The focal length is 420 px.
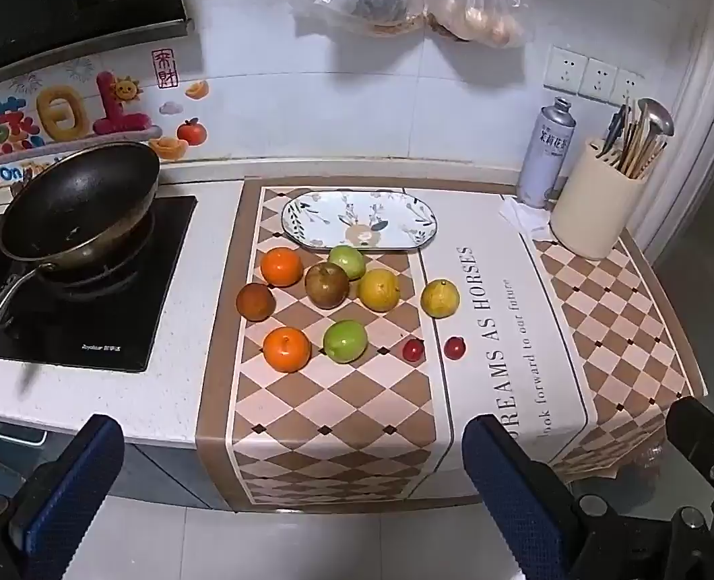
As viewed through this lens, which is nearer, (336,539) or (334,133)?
(334,133)

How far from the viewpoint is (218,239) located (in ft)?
2.28

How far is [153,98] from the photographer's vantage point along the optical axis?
65.5cm

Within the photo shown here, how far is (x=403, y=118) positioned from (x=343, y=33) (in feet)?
0.69

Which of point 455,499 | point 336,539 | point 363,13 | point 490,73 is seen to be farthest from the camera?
point 336,539

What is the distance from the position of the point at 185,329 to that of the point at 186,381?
89mm

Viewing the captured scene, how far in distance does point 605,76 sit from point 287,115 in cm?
67.6

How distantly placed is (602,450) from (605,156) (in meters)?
0.54

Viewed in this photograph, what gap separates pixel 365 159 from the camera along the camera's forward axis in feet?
2.69

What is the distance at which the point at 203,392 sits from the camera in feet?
1.66

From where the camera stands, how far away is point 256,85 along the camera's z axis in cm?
67.3

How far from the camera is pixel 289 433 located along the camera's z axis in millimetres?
484

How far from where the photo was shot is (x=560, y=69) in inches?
26.15

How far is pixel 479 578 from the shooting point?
986mm

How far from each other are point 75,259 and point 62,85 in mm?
419

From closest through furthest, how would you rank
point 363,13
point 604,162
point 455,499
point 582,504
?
point 582,504
point 363,13
point 604,162
point 455,499

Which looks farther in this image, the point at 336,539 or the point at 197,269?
the point at 336,539

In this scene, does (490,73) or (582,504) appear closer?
(582,504)

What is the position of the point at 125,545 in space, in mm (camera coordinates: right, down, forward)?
(-675, 794, 930)

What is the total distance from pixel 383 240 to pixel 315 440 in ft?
1.22

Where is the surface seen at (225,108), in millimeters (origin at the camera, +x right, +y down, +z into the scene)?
(-239, -350, 700)

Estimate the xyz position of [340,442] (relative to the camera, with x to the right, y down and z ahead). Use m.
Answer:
(-0.017, 0.188, 0.485)

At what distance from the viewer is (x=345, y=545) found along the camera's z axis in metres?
1.03
